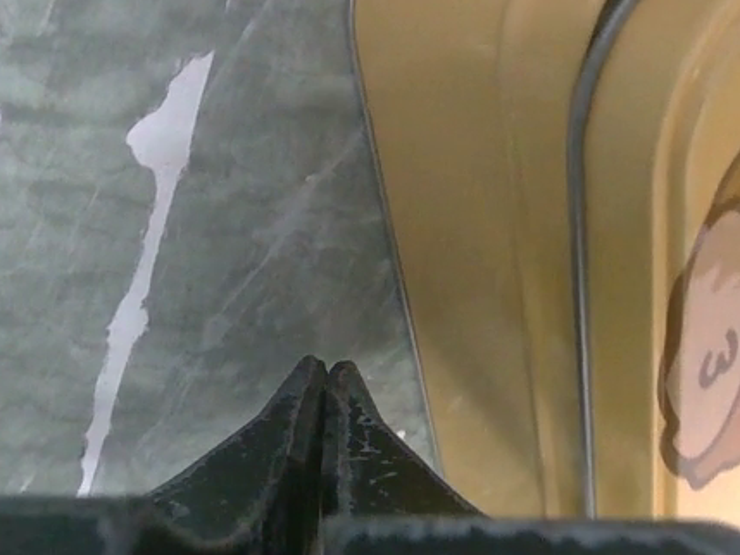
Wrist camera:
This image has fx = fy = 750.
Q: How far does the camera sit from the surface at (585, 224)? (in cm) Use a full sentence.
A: Relative to the camera, the surface at (585, 224) sits at a depth of 9.3 cm.
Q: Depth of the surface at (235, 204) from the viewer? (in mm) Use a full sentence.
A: From the viewpoint of this photo, the surface at (235, 204) is 134 mm away.
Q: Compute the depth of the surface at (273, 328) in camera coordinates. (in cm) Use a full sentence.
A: The camera sees the surface at (273, 328) at a depth of 14.9 cm.
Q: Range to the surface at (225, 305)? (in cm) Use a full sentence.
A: In camera coordinates, the surface at (225, 305) has a depth of 14.2 cm.
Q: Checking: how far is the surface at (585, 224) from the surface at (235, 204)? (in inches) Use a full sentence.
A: The actual distance between the surface at (585, 224) and the surface at (235, 204) is close to 2.6 in.
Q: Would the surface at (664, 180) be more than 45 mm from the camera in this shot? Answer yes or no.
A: Yes.
